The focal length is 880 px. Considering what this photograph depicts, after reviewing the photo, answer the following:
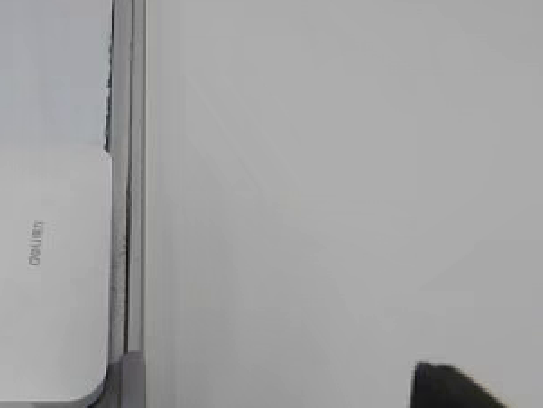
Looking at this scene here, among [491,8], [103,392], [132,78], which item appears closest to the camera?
[103,392]

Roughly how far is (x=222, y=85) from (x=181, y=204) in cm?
8.7

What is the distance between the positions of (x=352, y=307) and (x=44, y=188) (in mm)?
149

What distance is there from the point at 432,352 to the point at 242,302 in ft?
0.276

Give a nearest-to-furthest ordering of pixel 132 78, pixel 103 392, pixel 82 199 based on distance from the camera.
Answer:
pixel 103 392, pixel 82 199, pixel 132 78

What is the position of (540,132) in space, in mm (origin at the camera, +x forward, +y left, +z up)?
(488, -141, 37)

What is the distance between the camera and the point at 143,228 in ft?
1.327

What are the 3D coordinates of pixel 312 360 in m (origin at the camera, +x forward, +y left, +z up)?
(0.376, -0.018, -0.066)

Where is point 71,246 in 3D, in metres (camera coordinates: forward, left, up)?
(0.375, 0.086, -0.018)

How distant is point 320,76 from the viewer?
0.493 meters

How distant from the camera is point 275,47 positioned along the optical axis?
19.81 inches

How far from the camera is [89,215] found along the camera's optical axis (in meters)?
0.386

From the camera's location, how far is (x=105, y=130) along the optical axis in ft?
1.417

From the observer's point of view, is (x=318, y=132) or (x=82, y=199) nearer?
(x=82, y=199)

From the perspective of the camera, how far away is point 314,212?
0.429 metres

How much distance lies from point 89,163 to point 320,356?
0.135 metres

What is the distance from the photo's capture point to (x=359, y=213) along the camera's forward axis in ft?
1.420

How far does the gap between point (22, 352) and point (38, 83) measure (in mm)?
169

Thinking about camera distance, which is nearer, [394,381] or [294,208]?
[394,381]

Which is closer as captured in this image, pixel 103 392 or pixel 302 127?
pixel 103 392

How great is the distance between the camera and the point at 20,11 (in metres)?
0.484

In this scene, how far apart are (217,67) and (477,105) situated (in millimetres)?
142

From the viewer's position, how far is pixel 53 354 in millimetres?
332
